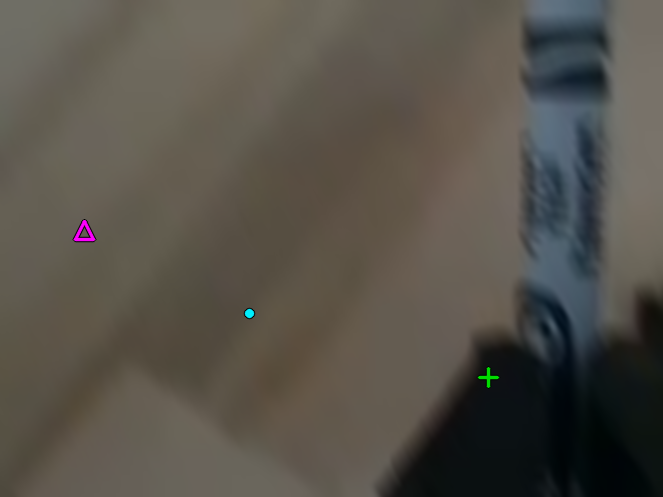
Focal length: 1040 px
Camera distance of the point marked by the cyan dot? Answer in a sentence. In this image, the depth of the point marked by the cyan dot is roughly 0.15 m.
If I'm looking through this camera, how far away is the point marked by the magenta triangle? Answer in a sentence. In this image, the depth of the point marked by the magenta triangle is roughly 0.15 m.
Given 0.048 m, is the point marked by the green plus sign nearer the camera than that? No
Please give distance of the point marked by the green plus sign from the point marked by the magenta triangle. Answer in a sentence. Going straight from the point marked by the green plus sign to the point marked by the magenta triangle covers 0.08 m.
